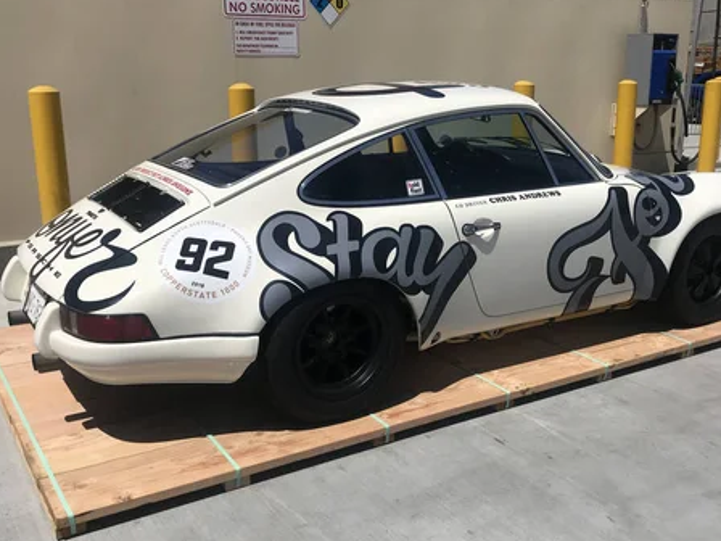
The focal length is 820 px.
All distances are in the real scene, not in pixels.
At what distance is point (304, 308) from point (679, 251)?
7.97 ft

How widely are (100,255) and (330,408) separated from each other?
3.85 ft

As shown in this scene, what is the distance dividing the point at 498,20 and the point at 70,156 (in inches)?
185

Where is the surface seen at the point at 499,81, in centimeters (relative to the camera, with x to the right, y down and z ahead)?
(153, -207, 905)

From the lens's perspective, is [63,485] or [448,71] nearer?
[63,485]

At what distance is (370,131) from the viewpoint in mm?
3810

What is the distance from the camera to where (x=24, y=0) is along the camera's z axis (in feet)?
21.2

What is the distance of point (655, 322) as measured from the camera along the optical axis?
4.95 meters

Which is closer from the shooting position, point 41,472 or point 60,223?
point 41,472

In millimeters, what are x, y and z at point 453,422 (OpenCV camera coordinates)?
(436, 717, 3849)

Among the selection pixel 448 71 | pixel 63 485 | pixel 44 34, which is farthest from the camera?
pixel 448 71

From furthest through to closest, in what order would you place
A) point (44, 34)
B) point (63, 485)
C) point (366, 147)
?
point (44, 34), point (366, 147), point (63, 485)

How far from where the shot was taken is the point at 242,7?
7.39 meters

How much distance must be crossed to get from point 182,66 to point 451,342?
4148 millimetres

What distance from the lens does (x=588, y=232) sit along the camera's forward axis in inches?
167

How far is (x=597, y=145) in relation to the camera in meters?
9.97

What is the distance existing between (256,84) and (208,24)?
2.21 feet

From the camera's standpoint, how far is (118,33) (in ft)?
22.5

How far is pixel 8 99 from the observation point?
6.51m

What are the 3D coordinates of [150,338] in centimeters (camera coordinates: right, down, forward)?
(-81, 27, 321)

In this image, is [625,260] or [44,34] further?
[44,34]

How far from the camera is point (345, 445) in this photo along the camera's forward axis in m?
3.53

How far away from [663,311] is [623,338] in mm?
319
